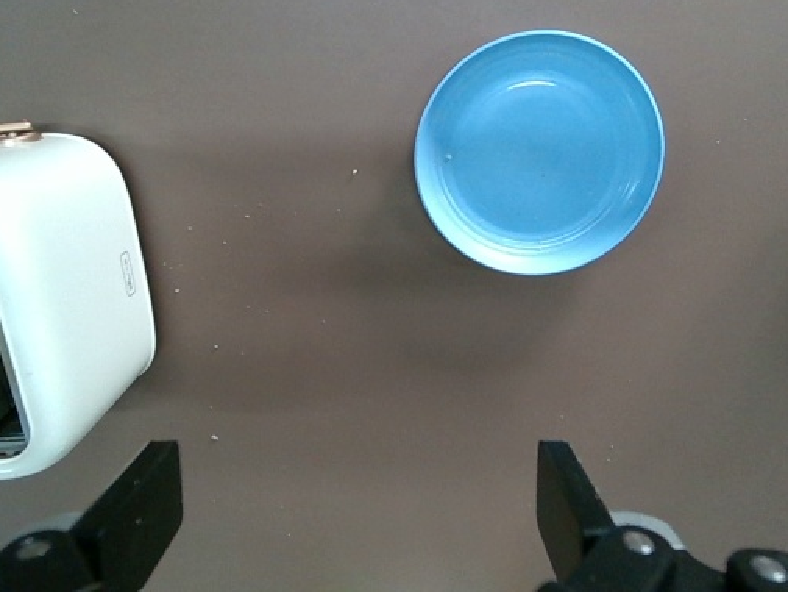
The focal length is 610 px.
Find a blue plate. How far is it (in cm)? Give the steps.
Position in the image: (542, 139)
Edge pixels: (415, 153), (663, 153)
Size in the image = 663 − 415 = 248 px
Actual size ≈ 19.7 cm
Distance from the camera = focal length × actual size / size in the image = 610 × 19.7 / 248 = 48.5 cm
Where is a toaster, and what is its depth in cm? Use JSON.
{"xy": [17, 249], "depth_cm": 37.8}
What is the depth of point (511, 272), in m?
0.511
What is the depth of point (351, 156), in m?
0.513
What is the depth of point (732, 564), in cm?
9.7
